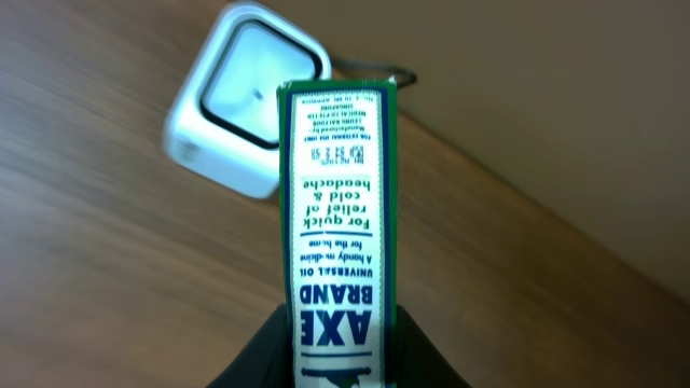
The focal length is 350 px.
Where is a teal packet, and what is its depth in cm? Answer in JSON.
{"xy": [339, 125], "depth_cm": 8.0}
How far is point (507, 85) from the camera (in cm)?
32.0
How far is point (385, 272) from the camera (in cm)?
7.6
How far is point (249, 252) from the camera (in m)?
0.308
